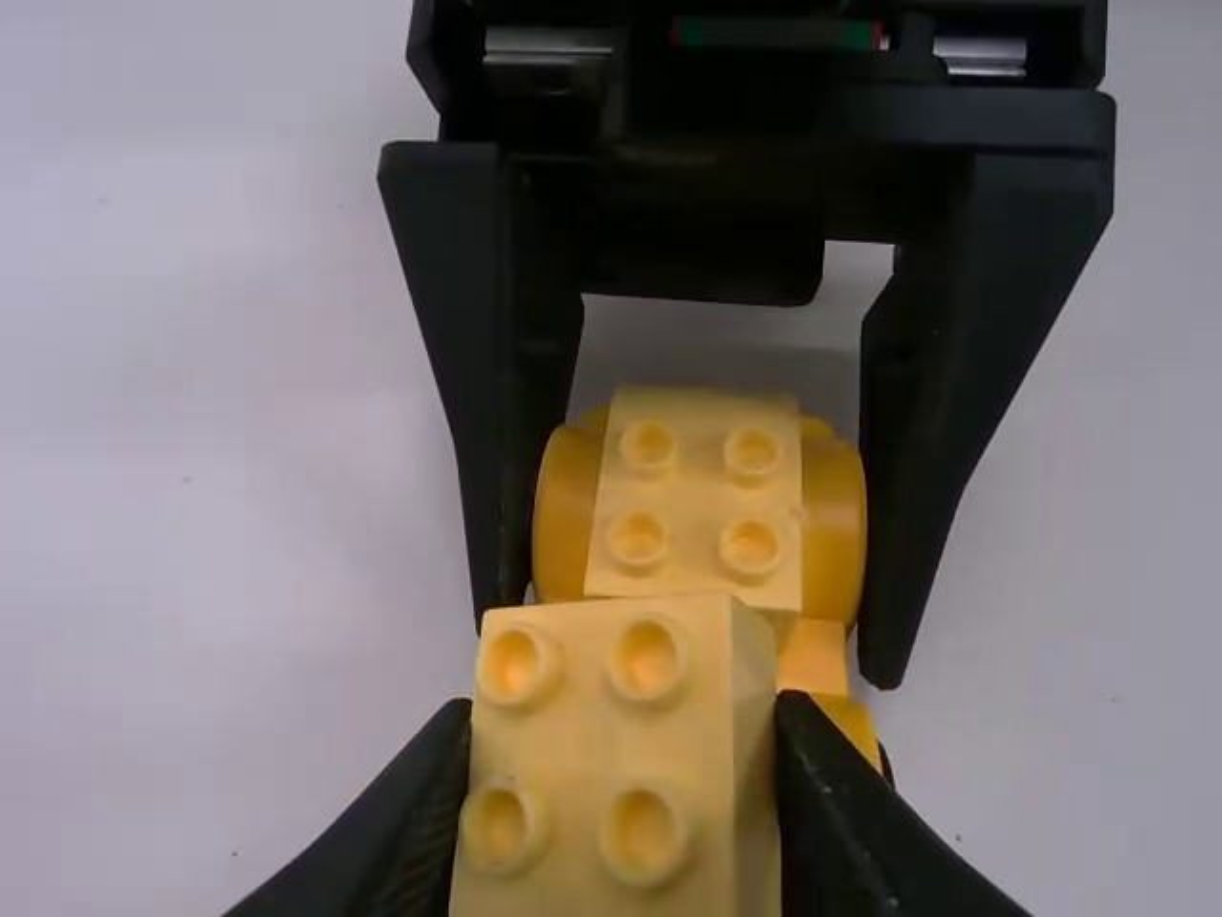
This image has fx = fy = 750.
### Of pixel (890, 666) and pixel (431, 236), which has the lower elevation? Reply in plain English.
The one that's lower is pixel (890, 666).

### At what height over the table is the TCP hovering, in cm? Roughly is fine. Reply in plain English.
To bring its tips level with the table, the hand must descend 4 centimeters.

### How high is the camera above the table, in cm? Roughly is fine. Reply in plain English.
The lens's height over the table is 14 centimeters.

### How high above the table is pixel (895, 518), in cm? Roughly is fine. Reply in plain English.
Measured up from the table, pixel (895, 518) is at 4 centimeters.

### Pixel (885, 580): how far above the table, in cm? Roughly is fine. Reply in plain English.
Relative to the table, the height of pixel (885, 580) is 3 centimeters.

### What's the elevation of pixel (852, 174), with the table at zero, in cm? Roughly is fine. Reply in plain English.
Measured up from the table, pixel (852, 174) is at 7 centimeters.

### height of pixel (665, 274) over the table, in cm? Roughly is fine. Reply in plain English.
Measured up from the table, pixel (665, 274) is at 4 centimeters.

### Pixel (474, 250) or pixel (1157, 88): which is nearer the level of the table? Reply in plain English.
The one that's lower is pixel (1157, 88).

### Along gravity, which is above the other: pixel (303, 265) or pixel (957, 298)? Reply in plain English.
Of pixel (303, 265) and pixel (957, 298), pixel (957, 298) is higher.

